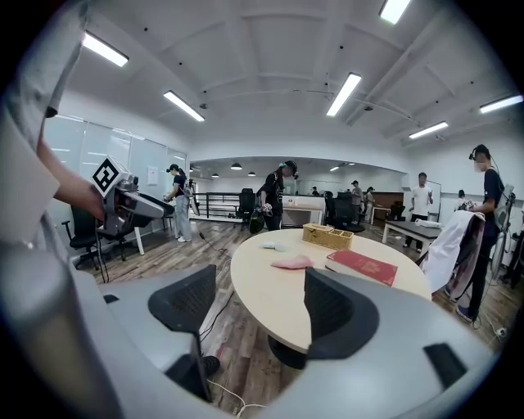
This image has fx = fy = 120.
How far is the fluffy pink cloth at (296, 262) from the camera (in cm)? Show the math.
True span ~ 16.4 cm
Opposite edges: (273, 262), (312, 262)
Span in pixels = 312 - 273 = 39 px
Depth = focal length * true span / span in pixels = 120 * 16.4 / 39 = 50.5 cm
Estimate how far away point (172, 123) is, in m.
2.80
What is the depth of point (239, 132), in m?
3.61
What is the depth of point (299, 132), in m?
3.40
